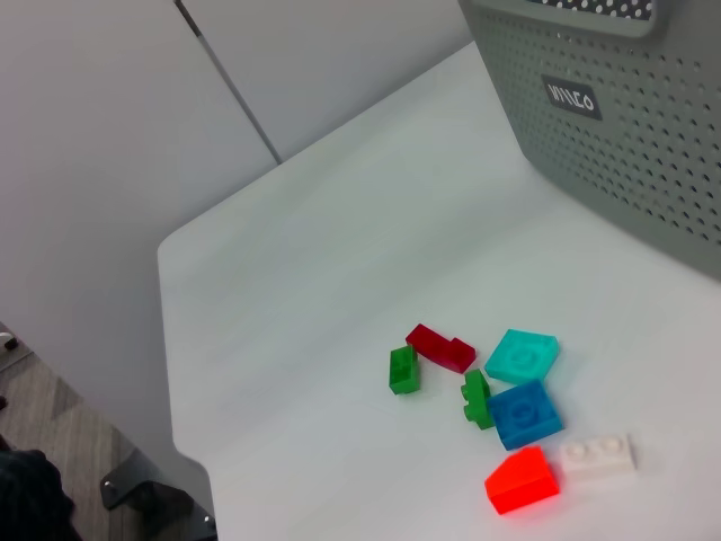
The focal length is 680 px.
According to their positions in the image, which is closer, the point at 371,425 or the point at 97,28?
the point at 371,425

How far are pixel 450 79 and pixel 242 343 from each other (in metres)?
0.401

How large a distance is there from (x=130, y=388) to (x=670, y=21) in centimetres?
83.7

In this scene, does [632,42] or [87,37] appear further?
[87,37]

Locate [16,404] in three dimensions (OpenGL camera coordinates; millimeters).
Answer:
(-1250, -463, -2458)

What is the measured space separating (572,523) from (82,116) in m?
0.660

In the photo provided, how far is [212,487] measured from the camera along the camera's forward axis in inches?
17.85

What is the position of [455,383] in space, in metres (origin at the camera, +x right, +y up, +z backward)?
(0.054, -0.067, -0.417)

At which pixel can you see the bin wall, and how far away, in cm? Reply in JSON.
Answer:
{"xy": [631, 125], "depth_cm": 34.9}

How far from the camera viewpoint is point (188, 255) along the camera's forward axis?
75.6 cm

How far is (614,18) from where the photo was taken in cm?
30.4

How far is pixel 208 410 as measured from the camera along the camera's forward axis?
520mm

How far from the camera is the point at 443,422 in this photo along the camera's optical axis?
399 millimetres

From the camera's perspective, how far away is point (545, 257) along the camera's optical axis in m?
0.464

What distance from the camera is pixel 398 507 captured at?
0.368 meters

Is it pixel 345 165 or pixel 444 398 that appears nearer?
pixel 444 398

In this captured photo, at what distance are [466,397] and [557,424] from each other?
0.056 m

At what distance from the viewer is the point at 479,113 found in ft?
2.215
